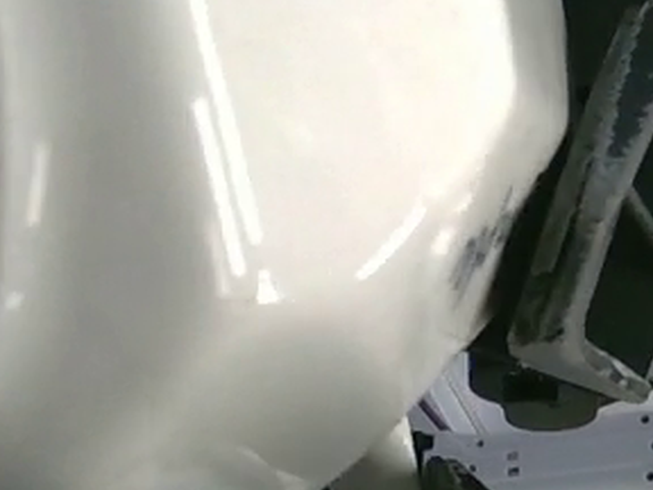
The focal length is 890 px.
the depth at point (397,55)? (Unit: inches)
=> About 3.1in.
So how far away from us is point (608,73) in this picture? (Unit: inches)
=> About 4.7in.
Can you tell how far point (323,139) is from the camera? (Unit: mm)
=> About 70mm.
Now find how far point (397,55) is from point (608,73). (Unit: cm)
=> About 5.0cm.
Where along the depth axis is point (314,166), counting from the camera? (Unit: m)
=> About 0.070m.
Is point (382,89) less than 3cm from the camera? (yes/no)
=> No.
